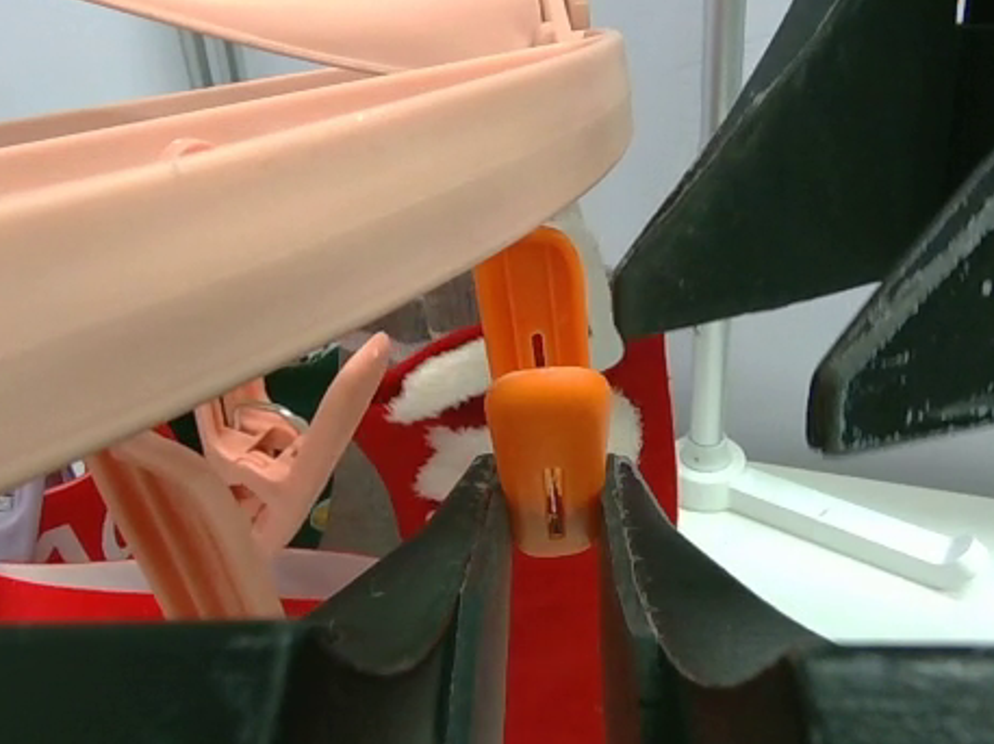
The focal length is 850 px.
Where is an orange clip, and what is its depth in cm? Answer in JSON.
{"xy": [548, 402], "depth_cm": 12.4}
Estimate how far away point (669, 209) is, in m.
0.15
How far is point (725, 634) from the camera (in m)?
0.07
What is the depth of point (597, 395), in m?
0.12
